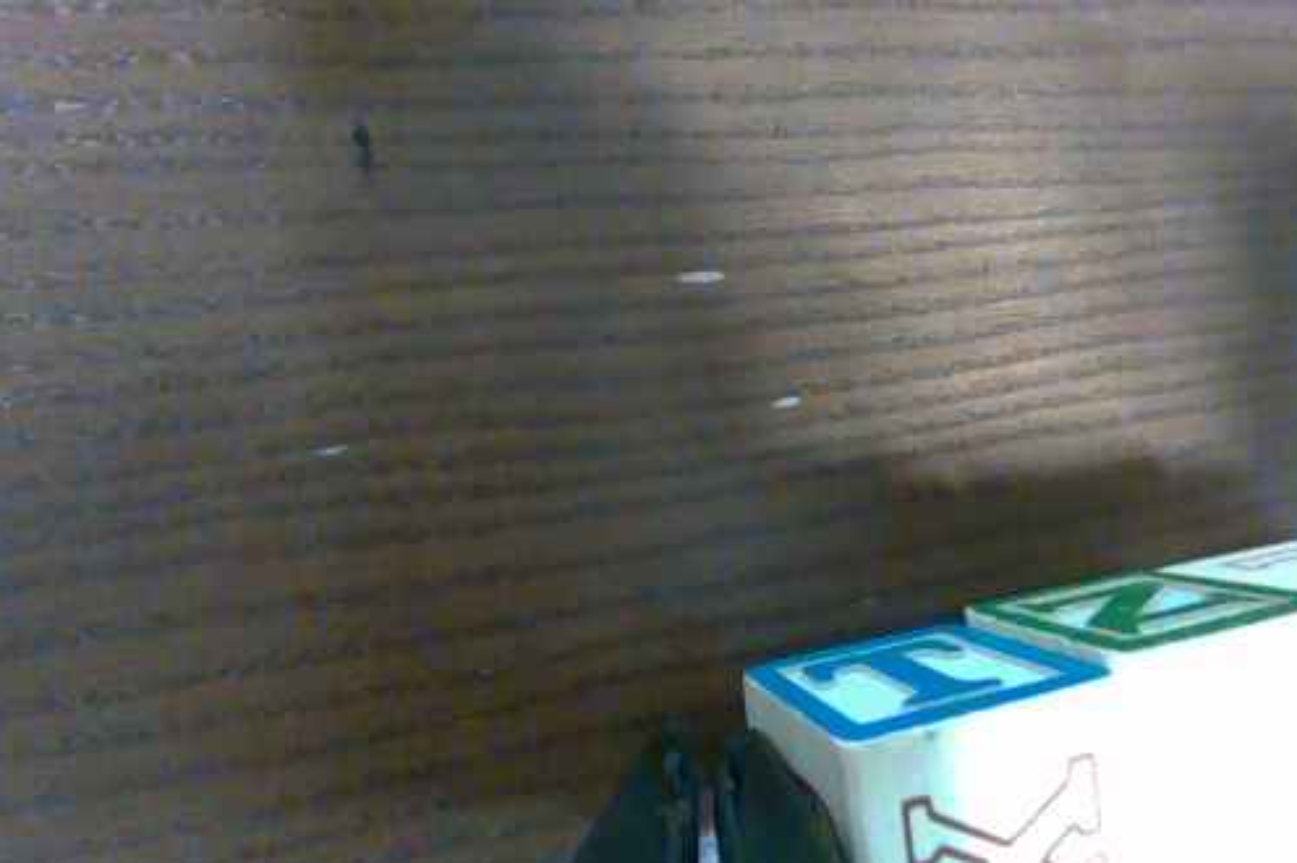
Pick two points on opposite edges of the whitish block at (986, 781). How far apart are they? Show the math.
Physical size: about 2.7 cm
Edge pixels: (808, 785), (1103, 779)
Size in the image = sqrt((1103 - 808)^2 + (785 - 779)^2) = 295 px
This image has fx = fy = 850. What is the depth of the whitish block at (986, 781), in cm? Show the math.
Distance from the camera = focal length * physical size / size in the image = 850 * 2.7 / 295 = 7.8 cm
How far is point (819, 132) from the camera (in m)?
0.104
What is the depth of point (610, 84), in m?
0.096
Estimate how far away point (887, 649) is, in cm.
9.7
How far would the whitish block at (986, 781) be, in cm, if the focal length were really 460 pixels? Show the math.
Distance from the camera = focal length * physical size / size in the image = 460 * 2.7 / 295 = 4.2 cm
